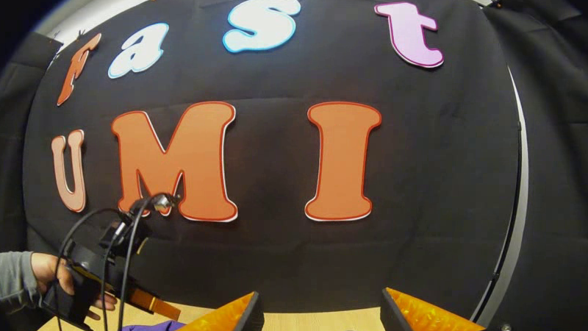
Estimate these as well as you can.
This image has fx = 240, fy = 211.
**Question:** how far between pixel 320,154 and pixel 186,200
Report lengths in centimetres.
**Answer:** around 32.2 centimetres

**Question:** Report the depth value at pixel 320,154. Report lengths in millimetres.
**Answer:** around 494 millimetres

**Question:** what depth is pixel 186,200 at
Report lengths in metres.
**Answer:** around 0.495 metres

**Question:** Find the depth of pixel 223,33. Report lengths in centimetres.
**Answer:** around 47.1 centimetres

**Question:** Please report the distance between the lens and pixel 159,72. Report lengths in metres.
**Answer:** around 0.476 metres

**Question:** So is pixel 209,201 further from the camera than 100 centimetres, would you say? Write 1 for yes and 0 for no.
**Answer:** 0

